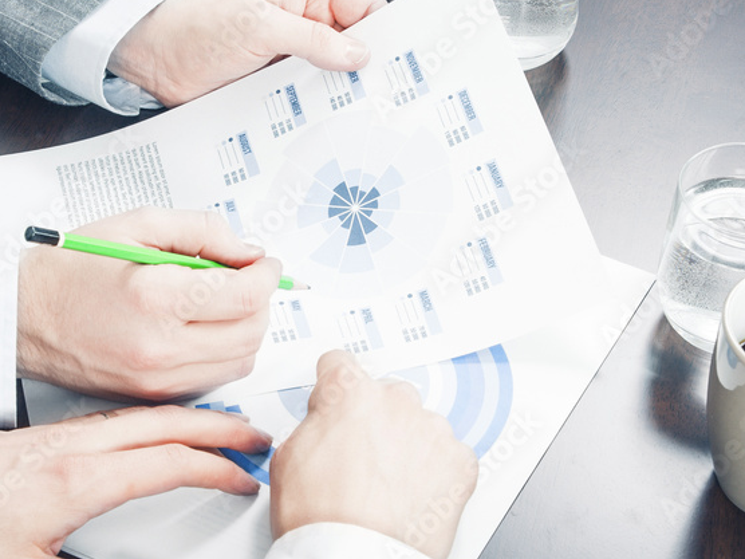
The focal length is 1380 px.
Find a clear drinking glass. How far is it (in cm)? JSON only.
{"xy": [733, 228], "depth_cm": 65.2}
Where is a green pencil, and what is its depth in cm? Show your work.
Location: (133, 252)
Opposite edges: (23, 233), (304, 287)
Span in the image = √((304 − 23)² + (287 − 233)²) = 286 px
Real span ≈ 12.8 cm
Distance from the camera = focal length × real span ÷ span in the image = 1380 × 12.8 ÷ 286 = 61.8 cm
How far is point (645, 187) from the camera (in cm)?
70.6
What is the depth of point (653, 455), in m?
0.61
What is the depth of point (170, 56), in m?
0.75
